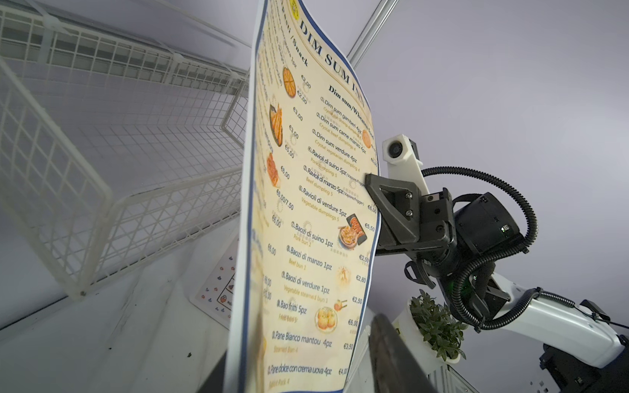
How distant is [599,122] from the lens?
0.57 m

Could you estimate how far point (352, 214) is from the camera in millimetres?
228

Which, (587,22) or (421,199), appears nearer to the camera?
(421,199)

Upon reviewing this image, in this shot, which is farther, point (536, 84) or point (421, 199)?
point (536, 84)

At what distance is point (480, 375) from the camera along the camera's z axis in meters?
0.82

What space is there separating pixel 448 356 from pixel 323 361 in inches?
22.50

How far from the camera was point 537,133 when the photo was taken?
0.61m

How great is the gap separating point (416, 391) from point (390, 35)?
2.616 ft

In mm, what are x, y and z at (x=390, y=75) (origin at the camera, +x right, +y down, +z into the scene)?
(218, -326, 708)

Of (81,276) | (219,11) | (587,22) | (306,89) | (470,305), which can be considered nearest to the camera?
(81,276)

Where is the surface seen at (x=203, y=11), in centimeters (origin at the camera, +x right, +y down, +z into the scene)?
(-12.3, -19.4, 27.8)

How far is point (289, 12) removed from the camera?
0.574ft

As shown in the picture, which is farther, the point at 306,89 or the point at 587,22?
the point at 587,22

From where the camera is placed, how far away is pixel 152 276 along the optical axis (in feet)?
1.66

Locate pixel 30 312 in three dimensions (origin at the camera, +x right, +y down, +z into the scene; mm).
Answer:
(-409, 156, 384)

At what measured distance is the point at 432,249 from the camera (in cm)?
27.0

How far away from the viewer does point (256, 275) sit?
8.6 cm

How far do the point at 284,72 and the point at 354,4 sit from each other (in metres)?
0.52

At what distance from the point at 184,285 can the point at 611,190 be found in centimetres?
99.9

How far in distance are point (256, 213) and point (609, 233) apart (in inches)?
36.08

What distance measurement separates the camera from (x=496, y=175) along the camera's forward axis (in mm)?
668

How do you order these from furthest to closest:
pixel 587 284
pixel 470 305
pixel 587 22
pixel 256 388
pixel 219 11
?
pixel 587 284
pixel 587 22
pixel 470 305
pixel 219 11
pixel 256 388

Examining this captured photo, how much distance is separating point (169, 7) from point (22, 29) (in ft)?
0.39
